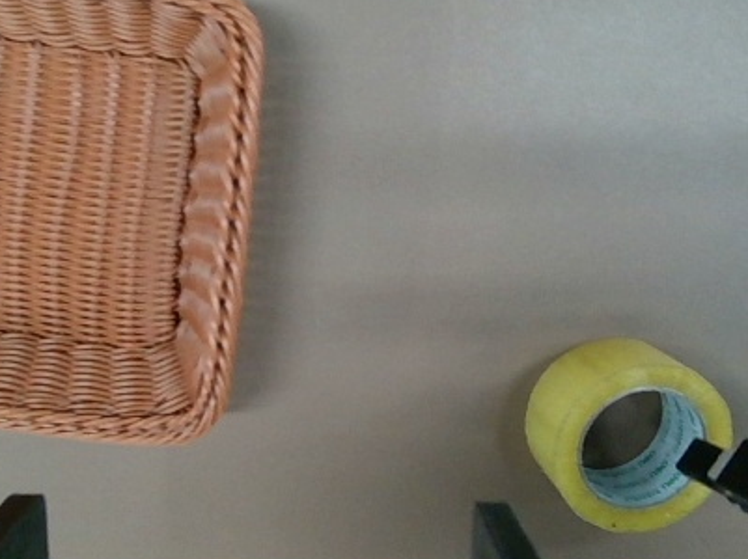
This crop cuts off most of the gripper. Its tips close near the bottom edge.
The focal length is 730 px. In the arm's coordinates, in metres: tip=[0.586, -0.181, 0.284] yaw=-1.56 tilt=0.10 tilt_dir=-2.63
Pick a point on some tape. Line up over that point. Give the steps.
Tape: at (638, 496)
Spot straight below the gripper: (267, 286)
Error right in the picture ≈ 0.230 m
Error up in the picture ≈ -0.134 m
Picture right, in the arm's axes = (cos(yaw), sin(yaw)) = (cos(-1.56), sin(-1.56)) = (0.011, -1.000)
Picture up, in the arm's axes = (-sin(yaw), cos(yaw)) = (1.000, 0.011)
Move = error right × picture right + error up × picture up = 0.230 × (0.011, -1.000) + (-0.134) × (1.000, 0.011) = (-0.131, -0.231) m
New position = tip + move = (0.586, -0.181) + (-0.131, -0.231) = (0.455, -0.412) m
Length of the move = √((-0.131)² + (-0.231)²) = 0.266 m
Lined up to begin with (within 0.02 m)? 0.266 ≥ 0.02, so no
